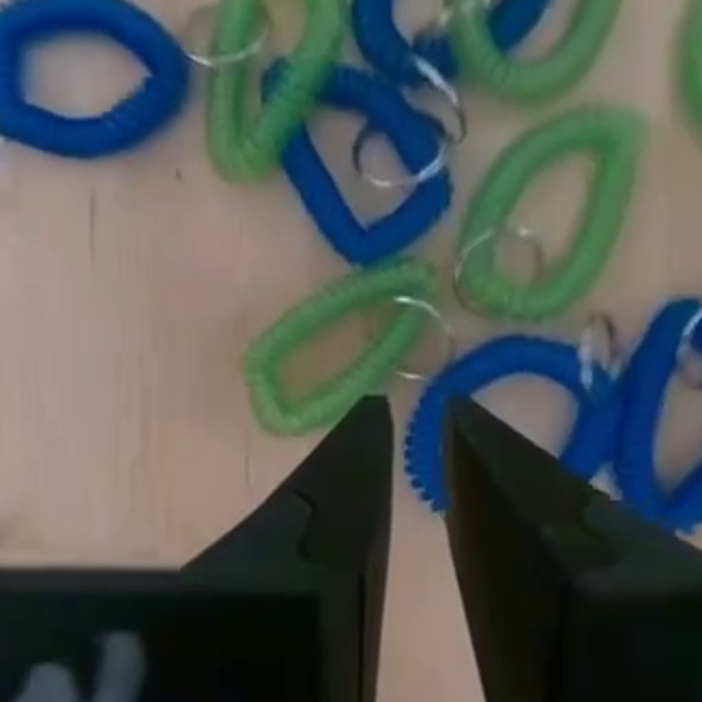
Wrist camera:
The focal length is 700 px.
Is the blue coiled keychain @ (692,325) neither right of the centre nor in the exact middle of the photo?
Answer:
No.
If the arm must stay on the far side of the light green spring keychain @ (245,142) from the blue coiled keychain @ (692,325), which side of the light green spring keychain @ (245,142) should it be on, right or left?
Answer:
Left.
After rotating the image 180 degrees, would the blue spring keychain @ (59,11) be shown higher than the light green spring keychain @ (245,142)?
Answer:
No.
Loading items starting from the right side of the image, is the light green spring keychain @ (245,142) loaded after or before the blue spring keychain @ (59,11)?
Answer:
Before.
Picture a shutter sliding up over the image from the bottom. Which gets covered first: the blue coiled keychain @ (692,325) or the blue spring keychain @ (59,11)?
Answer:
The blue coiled keychain.
